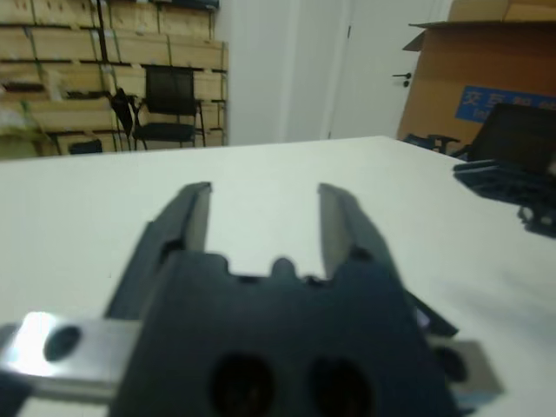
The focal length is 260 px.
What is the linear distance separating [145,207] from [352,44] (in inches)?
119.24

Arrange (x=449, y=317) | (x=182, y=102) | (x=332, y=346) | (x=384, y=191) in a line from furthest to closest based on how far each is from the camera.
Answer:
1. (x=182, y=102)
2. (x=384, y=191)
3. (x=449, y=317)
4. (x=332, y=346)

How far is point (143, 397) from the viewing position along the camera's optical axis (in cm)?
4.1

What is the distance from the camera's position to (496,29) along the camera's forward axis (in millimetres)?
1566

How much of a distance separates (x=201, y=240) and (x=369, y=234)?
0.219ft

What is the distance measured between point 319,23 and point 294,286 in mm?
3106

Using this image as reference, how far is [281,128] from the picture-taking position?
114.80 inches

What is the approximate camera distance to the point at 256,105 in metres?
2.749

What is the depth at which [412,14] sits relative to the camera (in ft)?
6.612

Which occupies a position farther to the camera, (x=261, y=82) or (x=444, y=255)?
(x=261, y=82)

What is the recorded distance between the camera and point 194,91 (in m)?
2.383

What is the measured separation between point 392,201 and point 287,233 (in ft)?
0.772

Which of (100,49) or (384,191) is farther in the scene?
(100,49)

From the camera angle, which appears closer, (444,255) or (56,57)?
(444,255)

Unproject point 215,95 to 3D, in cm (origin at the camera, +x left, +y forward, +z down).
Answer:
(51.3, 267.8, -120.3)

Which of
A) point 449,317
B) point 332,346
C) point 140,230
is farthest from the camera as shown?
point 140,230

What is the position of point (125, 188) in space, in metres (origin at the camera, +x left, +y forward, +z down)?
(0.234, 0.430, -0.036)

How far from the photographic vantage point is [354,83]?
2.698m

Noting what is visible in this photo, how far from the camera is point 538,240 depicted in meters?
0.375

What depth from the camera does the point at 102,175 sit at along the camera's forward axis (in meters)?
0.475

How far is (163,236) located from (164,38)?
9.620 feet

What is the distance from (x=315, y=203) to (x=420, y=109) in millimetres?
2159

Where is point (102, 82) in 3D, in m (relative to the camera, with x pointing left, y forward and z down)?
(1.487, 2.334, -1.176)
